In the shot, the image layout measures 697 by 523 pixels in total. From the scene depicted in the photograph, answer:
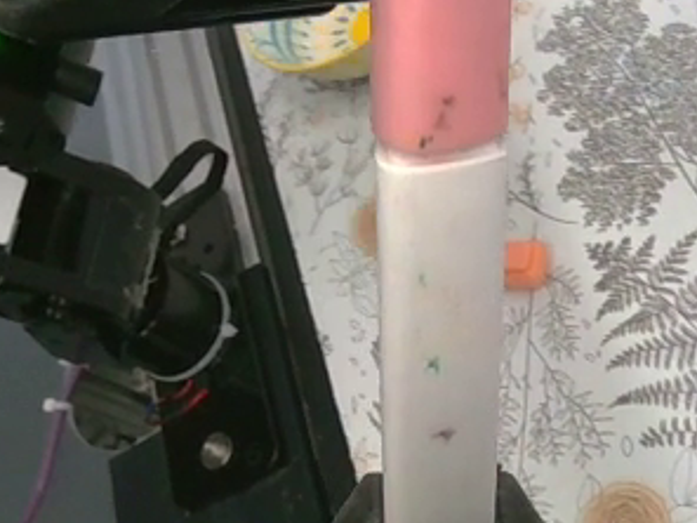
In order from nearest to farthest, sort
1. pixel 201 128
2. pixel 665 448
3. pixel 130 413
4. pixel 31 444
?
pixel 665 448 < pixel 130 413 < pixel 31 444 < pixel 201 128

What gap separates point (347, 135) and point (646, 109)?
0.177 m

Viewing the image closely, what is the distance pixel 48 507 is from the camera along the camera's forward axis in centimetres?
55.5

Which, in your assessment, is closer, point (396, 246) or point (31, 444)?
point (396, 246)

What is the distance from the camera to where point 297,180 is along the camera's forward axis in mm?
558

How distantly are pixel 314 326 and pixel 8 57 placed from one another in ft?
0.905

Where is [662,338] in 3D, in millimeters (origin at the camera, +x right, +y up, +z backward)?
(140, -34, -399)

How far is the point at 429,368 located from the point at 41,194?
36.3 cm

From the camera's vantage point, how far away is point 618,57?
478mm

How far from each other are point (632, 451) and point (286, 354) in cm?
20.1

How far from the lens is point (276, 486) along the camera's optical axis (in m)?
0.474

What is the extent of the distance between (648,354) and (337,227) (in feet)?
0.648

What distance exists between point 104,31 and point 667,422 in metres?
0.321

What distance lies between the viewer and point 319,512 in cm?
45.7

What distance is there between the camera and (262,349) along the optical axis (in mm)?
515

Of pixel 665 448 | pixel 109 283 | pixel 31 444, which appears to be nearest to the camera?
pixel 665 448

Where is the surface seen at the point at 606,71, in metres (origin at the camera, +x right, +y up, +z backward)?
(0.133, 0.097, -0.477)

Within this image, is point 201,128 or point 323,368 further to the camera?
point 201,128

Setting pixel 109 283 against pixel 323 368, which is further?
pixel 323 368

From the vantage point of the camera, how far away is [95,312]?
43.3 centimetres

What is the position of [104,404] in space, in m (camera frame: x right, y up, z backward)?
(-0.144, -0.085, -0.562)

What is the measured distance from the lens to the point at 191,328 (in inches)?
19.57

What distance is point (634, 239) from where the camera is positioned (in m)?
0.428
